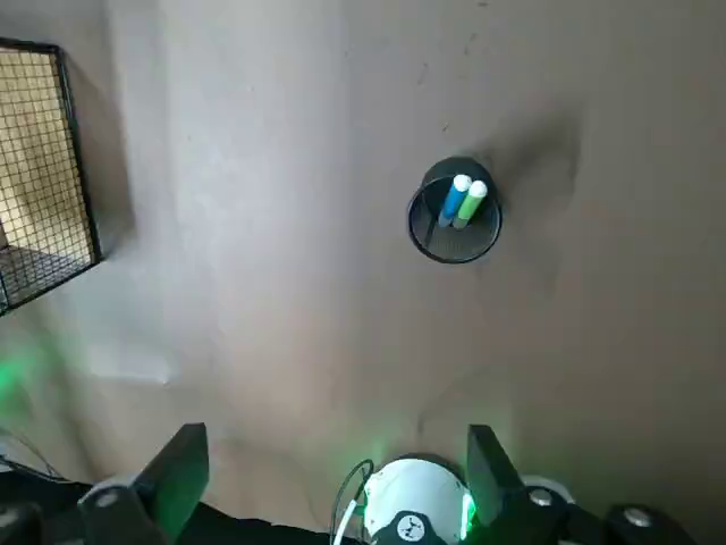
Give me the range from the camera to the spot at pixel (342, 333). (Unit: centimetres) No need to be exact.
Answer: 63 centimetres
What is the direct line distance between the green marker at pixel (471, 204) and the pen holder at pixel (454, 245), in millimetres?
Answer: 70 millimetres
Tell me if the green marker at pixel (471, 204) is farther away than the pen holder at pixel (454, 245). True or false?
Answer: false
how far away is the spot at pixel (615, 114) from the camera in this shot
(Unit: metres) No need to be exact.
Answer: 0.43 metres
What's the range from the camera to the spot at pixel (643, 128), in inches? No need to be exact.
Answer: 17 inches
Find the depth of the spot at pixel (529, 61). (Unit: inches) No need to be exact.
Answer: 17 inches
